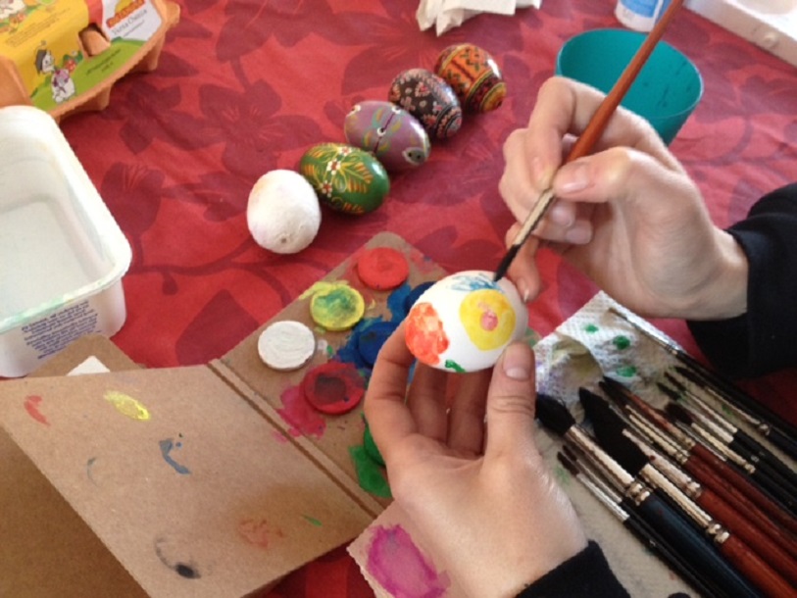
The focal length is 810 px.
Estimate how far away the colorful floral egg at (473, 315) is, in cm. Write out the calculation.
Opposite edges: (403, 321), (528, 321)
True size: about 5.5 cm
Apparent size = 528 - 403 = 125 px
Depth = focal length * true size / apparent size = 810 * 5.5 / 125 = 35.6 cm
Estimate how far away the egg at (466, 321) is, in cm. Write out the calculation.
Opposite edges: (403, 321), (528, 321)
True size: about 5.5 cm
Apparent size = 528 - 403 = 125 px
Depth = focal length * true size / apparent size = 810 * 5.5 / 125 = 35.6 cm
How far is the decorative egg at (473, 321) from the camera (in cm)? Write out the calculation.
Opposite edges: (404, 320), (528, 319)
True size: about 5.5 cm
Apparent size = sqrt((528 - 404)^2 + (320 - 319)^2) = 124 px
Depth = focal length * true size / apparent size = 810 * 5.5 / 124 = 35.9 cm
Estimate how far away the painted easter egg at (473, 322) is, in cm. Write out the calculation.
Opposite edges: (403, 322), (528, 322)
True size: about 5.5 cm
Apparent size = 528 - 403 = 125 px
Depth = focal length * true size / apparent size = 810 * 5.5 / 125 = 35.6 cm
